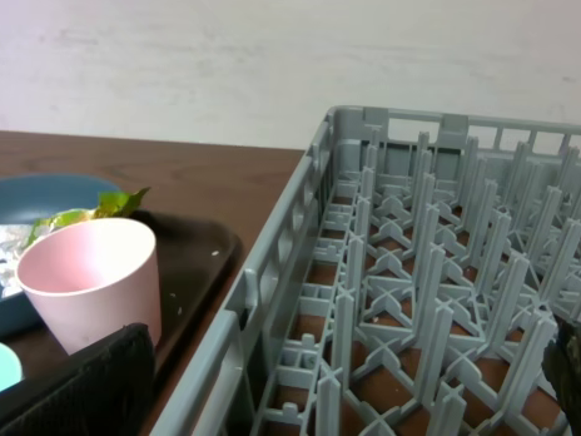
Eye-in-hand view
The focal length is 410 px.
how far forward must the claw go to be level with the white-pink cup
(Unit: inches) 6.2in.
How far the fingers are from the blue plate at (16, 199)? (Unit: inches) 17.5in.
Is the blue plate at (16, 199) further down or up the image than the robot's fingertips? Up.
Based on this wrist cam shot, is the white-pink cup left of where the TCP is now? Yes.
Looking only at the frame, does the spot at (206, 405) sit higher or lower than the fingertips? Lower.
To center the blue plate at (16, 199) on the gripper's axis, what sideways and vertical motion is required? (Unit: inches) Left 12.8in, then down 3.4in.
